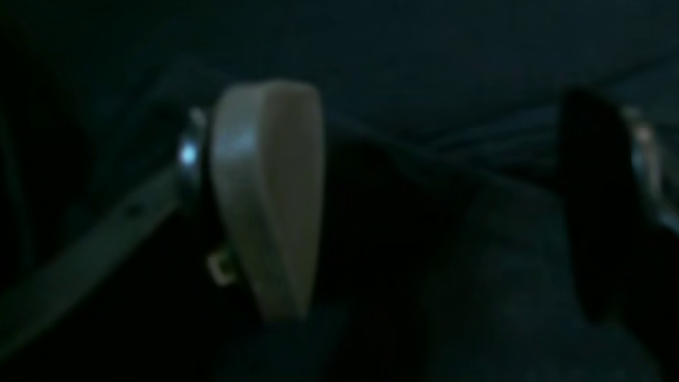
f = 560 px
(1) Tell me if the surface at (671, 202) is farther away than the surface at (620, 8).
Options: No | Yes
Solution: No
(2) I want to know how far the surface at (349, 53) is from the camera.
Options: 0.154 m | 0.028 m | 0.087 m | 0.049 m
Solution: 0.154 m
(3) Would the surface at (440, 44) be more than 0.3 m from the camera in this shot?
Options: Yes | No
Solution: No
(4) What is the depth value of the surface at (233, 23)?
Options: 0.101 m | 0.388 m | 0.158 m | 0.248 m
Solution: 0.158 m
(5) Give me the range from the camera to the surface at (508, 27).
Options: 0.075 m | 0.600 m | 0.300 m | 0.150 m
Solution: 0.150 m
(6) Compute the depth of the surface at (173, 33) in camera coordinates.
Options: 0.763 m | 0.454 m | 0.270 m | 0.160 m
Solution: 0.160 m
